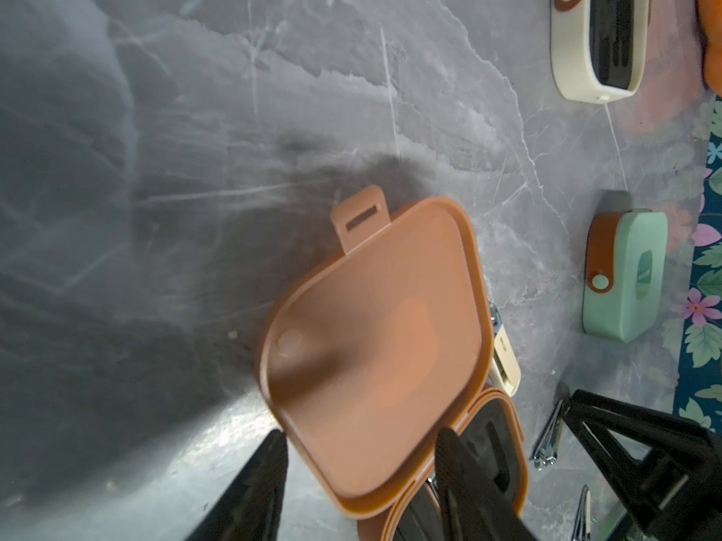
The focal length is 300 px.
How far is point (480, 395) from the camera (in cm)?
16.2
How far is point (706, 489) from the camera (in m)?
0.18
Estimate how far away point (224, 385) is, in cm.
10.6
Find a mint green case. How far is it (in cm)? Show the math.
Location: (620, 310)
Opposite edges: (616, 340), (632, 210)
Span in pixels = sqrt((632 - 616)**2 + (340 - 210)**2) = 131 px
Real span ~ 10.3 cm
Depth = focal length * real span / span in pixels = 300 * 10.3 / 131 = 23.6 cm
